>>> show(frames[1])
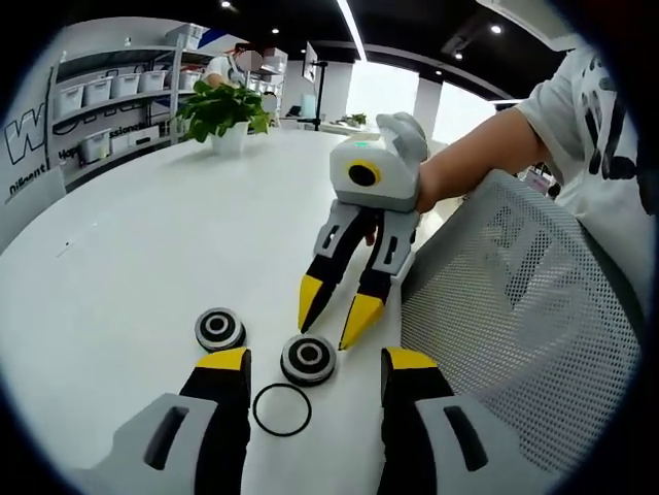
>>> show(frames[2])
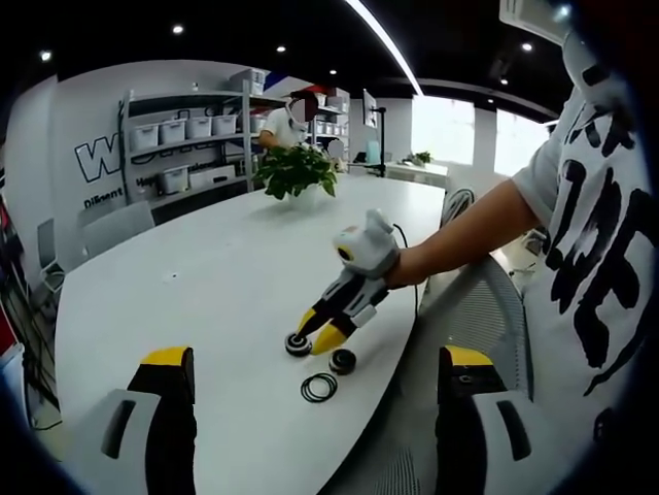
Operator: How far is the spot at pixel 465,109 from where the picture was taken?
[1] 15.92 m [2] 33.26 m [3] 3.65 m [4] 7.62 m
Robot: 3
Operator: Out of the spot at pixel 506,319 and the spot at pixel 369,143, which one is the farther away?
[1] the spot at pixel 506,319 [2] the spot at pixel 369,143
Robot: 2
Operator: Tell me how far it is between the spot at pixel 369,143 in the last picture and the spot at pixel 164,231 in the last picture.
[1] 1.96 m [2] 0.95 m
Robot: 1
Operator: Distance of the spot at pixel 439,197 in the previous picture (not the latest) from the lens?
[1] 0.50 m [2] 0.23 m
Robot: 2
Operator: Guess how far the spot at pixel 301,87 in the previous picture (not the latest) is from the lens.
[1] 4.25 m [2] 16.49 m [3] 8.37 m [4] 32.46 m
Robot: 1
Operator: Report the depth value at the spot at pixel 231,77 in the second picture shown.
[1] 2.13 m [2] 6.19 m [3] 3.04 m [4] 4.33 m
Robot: 1
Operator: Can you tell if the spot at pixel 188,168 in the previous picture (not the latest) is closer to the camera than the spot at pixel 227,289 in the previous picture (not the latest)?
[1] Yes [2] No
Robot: 2
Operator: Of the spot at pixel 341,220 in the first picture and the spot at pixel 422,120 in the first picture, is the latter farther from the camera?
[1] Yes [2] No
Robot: 1
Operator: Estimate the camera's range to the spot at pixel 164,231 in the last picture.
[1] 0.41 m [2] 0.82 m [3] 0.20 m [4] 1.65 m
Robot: 2
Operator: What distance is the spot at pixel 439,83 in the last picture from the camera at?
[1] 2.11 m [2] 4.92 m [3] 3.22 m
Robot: 3
